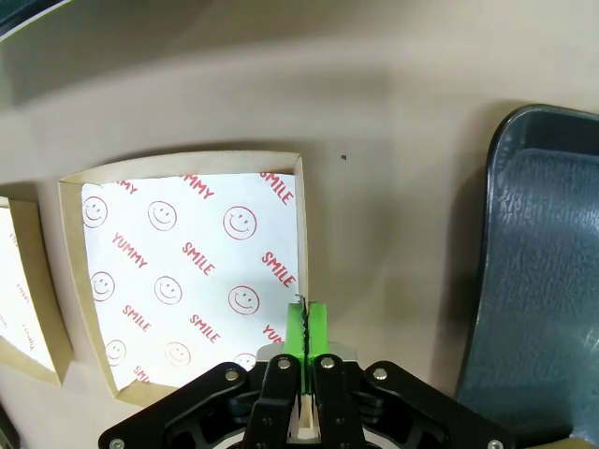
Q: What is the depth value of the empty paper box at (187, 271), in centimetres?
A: 18cm
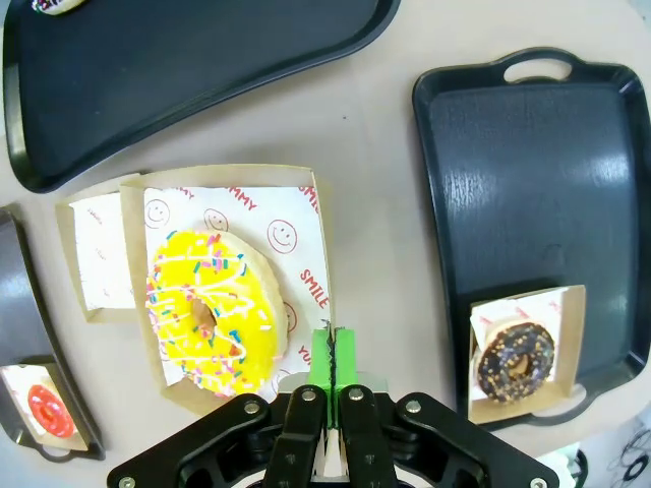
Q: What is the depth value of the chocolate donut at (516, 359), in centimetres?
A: 33cm
